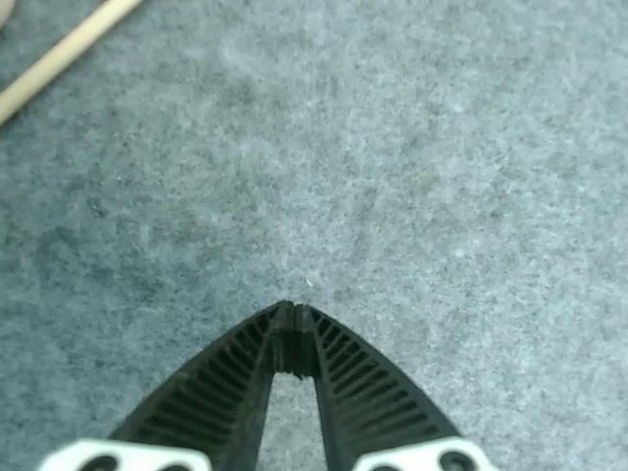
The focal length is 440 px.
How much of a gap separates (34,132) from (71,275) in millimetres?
44

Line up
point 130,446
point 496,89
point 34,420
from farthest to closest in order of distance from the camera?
point 496,89
point 34,420
point 130,446

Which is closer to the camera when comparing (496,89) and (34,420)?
(34,420)

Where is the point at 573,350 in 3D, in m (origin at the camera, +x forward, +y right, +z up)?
(0.147, 0.082, -0.038)

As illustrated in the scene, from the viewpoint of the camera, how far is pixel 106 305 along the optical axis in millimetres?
129

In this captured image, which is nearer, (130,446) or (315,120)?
(130,446)

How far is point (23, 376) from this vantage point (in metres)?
0.125

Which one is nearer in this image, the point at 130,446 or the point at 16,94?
the point at 130,446

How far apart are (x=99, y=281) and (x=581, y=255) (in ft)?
0.503

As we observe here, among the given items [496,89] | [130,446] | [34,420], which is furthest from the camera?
[496,89]

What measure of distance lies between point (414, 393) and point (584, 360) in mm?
88

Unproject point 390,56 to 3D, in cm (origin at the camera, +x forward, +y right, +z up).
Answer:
(14.6, 2.1, 5.9)

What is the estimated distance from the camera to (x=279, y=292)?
0.446ft

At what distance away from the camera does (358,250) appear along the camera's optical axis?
0.140 meters

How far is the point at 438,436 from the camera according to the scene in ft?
0.265

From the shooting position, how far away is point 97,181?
13.2cm

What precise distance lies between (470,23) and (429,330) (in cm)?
10.4

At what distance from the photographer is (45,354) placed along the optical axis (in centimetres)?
12.6

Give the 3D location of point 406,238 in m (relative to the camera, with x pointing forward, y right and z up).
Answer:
(0.142, 0.026, -0.001)

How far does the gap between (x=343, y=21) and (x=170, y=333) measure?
0.113 metres

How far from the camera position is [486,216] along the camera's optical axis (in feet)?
0.479

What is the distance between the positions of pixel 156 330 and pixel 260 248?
38mm

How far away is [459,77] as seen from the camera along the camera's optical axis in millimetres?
149
